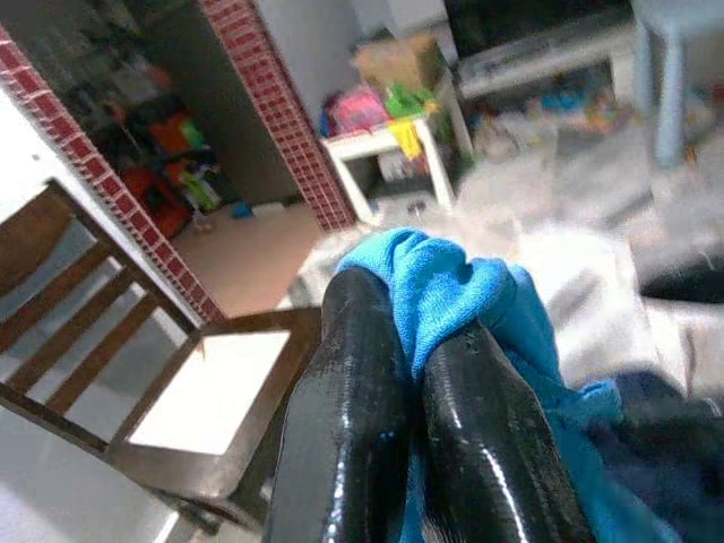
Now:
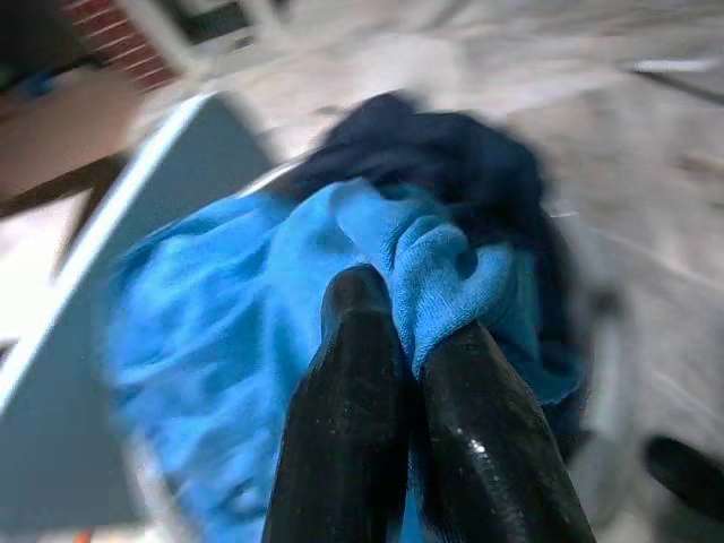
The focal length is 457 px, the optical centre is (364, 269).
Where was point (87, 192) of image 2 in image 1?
[290, 333]
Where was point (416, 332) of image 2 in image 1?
moved
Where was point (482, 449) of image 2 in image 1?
on the gripper
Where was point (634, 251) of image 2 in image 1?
out of view
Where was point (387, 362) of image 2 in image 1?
on the gripper
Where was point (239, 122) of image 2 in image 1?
hidden
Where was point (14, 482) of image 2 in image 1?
out of view
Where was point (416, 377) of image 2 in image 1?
on the gripper
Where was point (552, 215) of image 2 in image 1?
out of view
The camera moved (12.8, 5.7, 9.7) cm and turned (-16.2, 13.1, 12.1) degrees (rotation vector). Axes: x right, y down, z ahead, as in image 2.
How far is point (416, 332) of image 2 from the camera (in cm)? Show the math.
Match in image 1: it moved, so can't triangulate
Depth by eye ≈ 7.1 cm
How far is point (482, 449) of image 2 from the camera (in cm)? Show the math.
Match in image 1: it moves with the camera, so can't triangulate
Depth by eye ≈ 5.6 cm
